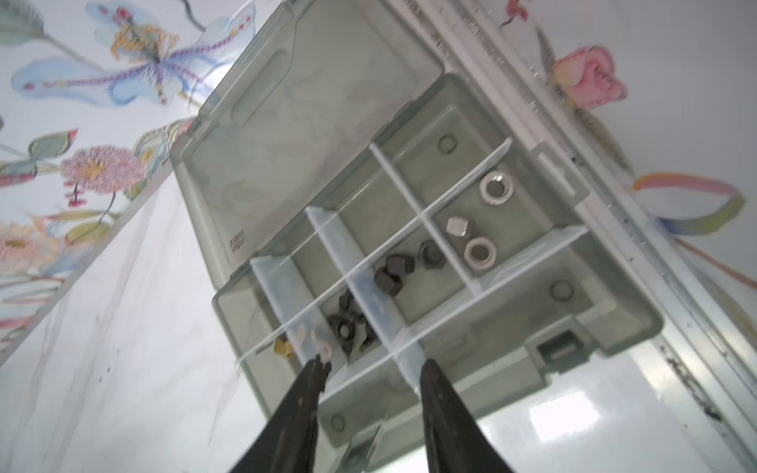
What's the fingertip-to-target distance if the target is the silver nut at (x=458, y=225)? Answer in a sentence.
The gap from the gripper tips to the silver nut at (x=458, y=225) is around 141mm.
